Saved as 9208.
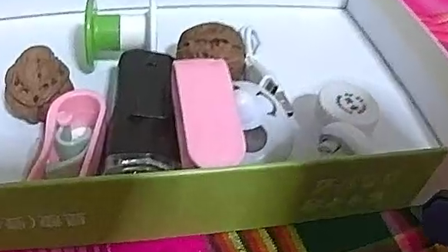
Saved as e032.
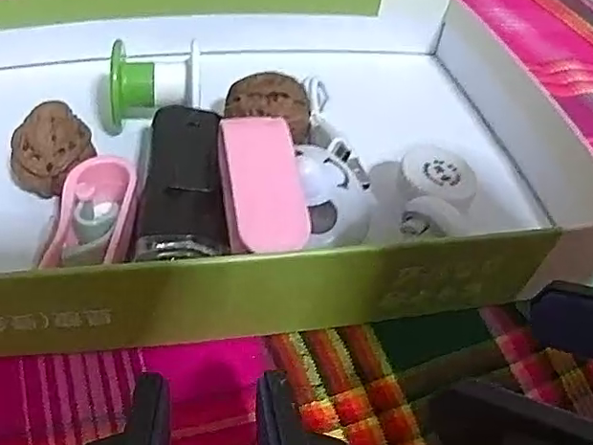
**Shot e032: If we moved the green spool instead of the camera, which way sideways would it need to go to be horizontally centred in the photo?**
right

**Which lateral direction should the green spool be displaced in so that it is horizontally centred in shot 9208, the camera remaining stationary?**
right

